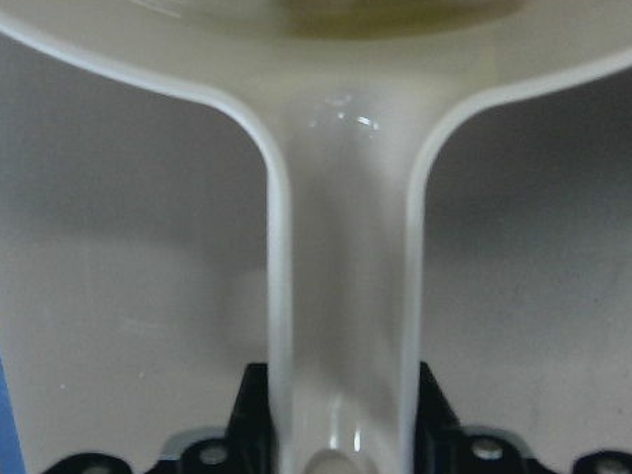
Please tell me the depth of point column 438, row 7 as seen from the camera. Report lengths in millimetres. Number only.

173

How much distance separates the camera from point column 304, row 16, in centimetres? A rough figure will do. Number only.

17

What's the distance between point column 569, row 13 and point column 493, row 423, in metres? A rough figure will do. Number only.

0.14

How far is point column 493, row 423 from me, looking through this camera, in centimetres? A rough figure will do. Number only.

24

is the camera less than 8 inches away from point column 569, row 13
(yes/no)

yes

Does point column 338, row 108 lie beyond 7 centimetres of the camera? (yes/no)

yes

